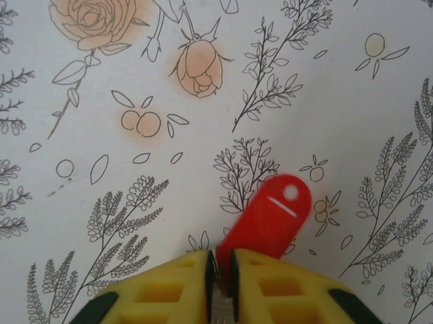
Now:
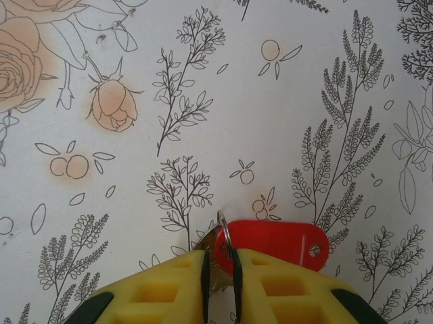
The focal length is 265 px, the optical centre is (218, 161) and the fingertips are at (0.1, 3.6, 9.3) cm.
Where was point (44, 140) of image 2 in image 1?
[121, 89]
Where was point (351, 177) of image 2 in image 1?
[421, 199]
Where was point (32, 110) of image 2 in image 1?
[115, 54]
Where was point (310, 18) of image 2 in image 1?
[427, 19]
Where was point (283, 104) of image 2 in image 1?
[373, 106]
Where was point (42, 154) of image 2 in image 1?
[116, 104]
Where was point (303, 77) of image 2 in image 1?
[401, 82]
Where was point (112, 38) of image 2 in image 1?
out of view
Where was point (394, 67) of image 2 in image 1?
out of view
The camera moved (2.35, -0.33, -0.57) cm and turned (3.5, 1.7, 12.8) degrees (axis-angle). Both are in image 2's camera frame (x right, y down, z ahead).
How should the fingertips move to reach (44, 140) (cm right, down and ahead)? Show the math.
Match in image 1: (121, 89)
Lens distortion: small
Corrected for the turn = (121, 89) rotated by (-3.5, -1.7, -12.8) degrees = (101, 129)
Disparity in x = 101 − 44 = 57 px
Pixels from centre = 101 − 218 = -117 px
Depth = (focal length × move right − pixels from centre × move ahead) / disparity = (265 × 2.35 − (-117) × (-0.57)) / 57 = (622.75 − 66.69) / 57 = 556.06 / 57 = 9.8 cm
Right of the camera = (x − centre x) × depth / focal length = (44 − 218) × 9.8 / 265 = -6.4 cm
Down from the camera = (y − centre y) × depth / focal length = (140 − 161) × 9.8 / 265 = -0.8 cm
Offset = (right, down, depth) − fingertips = (-6.4, -0.8, 9.8) − (0.1, 3.6, 9.3) = (-6.5, -4.4, 0.5) cm
Is that point where the fingertips would close? no
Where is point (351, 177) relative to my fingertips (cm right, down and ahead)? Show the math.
Match in image 1: (421, 199)
Lens distortion: small
Corrected for the turn = (421, 199) rotated by (-3.5, -1.7, -12.8) degrees = (415, 170)
Disparity in x = 415 − 351 = 64 px
Pixels from centre = 415 − 218 = 197 px
Depth = (focal length × move right − pixels from centre × move ahead) / disparity = (265 × 2.35 − 197 × (-0.57)) / 64 = (622.75 − (-112.29)) / 64 = 735.04 / 64 = 11.5 cm
Right of the camera = (x − centre x) × depth / focal length = (351 − 218) × 11.5 / 265 = 5.8 cm
Down from the camera = (y − centre y) × depth / focal length = (177 − 161) × 11.5 / 265 = 0.7 cm
Offset = (right, down, depth) − fingertips = (5.8, 0.7, 11.5) − (0.1, 3.6, 9.3) = (5.7, -2.9, 2.2) cm
Is that point where the fingertips would close? no
